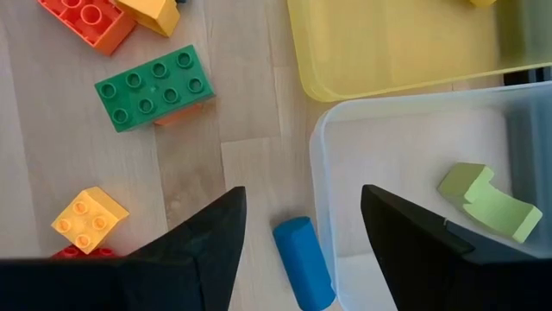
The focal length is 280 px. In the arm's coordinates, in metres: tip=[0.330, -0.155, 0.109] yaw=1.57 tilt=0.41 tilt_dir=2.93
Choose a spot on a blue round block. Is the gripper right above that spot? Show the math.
Blue round block: at (294, 233)
Where the gripper would land: (276, 186)
Error right in the image: about 0.010 m
Error up in the image: about -0.032 m
Image right, in the arm's axes = (cos(yaw), sin(yaw)) = (cos(1.57), sin(1.57)) = (0.001, 1.000)
Image up, in the arm's axes = (-sin(yaw), cos(yaw)) = (-1.000, 0.001)
Move = error right * image right + error up * image up = 0.010 * (0.001, 1.000) + (-0.032) * (-1.000, 0.001) = (0.032, 0.010) m
Target = tip + move = (0.330, -0.155) + (0.032, 0.010) = (0.362, -0.145) m
Length of the move = sqrt(0.032^2 + 0.010^2) = 0.034 m
Lined up (within 0.02 m)? 0.034 >= 0.02, so no
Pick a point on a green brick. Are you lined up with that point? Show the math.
Green brick: at (159, 87)
Where the gripper would land: (276, 186)
Error right in the image: about -0.076 m
Error up in the image: about 0.063 m
Image right, in the arm's axes = (cos(yaw), sin(yaw)) = (cos(1.57), sin(1.57)) = (0.001, 1.000)
Image up, in the arm's axes = (-sin(yaw), cos(yaw)) = (-1.000, 0.001)
Move = error right * image right + error up * image up = -0.076 * (0.001, 1.000) + 0.063 * (-1.000, 0.001) = (-0.063, -0.076) m
Target = tip + move = (0.330, -0.155) + (-0.063, -0.076) = (0.267, -0.231) m
Length of the move = sqrt((-0.063)^2 + (-0.076)^2) = 0.099 m
Lined up (within 0.02 m)? 0.099 >= 0.02, so no
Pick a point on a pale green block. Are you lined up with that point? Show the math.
Pale green block: at (504, 214)
Where the gripper would land: (276, 186)
Error right in the image: about 0.174 m
Error up in the image: about -0.022 m
Image right, in the arm's axes = (cos(yaw), sin(yaw)) = (cos(1.57), sin(1.57)) = (0.001, 1.000)
Image up, in the arm's axes = (-sin(yaw), cos(yaw)) = (-1.000, 0.001)
Move = error right * image right + error up * image up = 0.174 * (0.001, 1.000) + (-0.022) * (-1.000, 0.001) = (0.022, 0.174) m
Target = tip + move = (0.330, -0.155) + (0.022, 0.174) = (0.352, 0.019) m
Length of the move = sqrt(0.022^2 + 0.174^2) = 0.175 m
Lined up (within 0.02 m)? 0.175 >= 0.02, so no
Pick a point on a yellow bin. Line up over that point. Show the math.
Yellow bin: at (378, 47)
Where the gripper would land: (276, 186)
Error right in the image: about 0.081 m
Error up in the image: about 0.111 m
Image right, in the arm's axes = (cos(yaw), sin(yaw)) = (cos(1.57), sin(1.57)) = (0.001, 1.000)
Image up, in the arm's axes = (-sin(yaw), cos(yaw)) = (-1.000, 0.001)
Move = error right * image right + error up * image up = 0.081 * (0.001, 1.000) + 0.111 * (-1.000, 0.001) = (-0.111, 0.081) m
Target = tip + move = (0.330, -0.155) + (-0.111, 0.081) = (0.219, -0.074) m
Length of the move = sqrt((-0.111)^2 + 0.081^2) = 0.137 m
Lined up before moving (within 0.02 m)? 0.137 >= 0.02, so no
